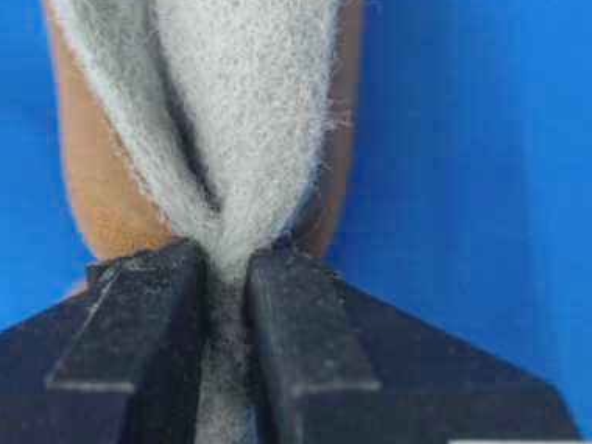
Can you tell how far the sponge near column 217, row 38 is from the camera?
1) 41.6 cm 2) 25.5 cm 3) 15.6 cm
3
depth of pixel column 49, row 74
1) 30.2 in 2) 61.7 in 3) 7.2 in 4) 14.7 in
3
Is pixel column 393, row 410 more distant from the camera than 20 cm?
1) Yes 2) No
2
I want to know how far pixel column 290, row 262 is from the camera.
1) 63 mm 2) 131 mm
2
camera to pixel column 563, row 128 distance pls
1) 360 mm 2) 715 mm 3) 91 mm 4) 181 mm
4
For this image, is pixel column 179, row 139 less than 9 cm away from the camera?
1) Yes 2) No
2
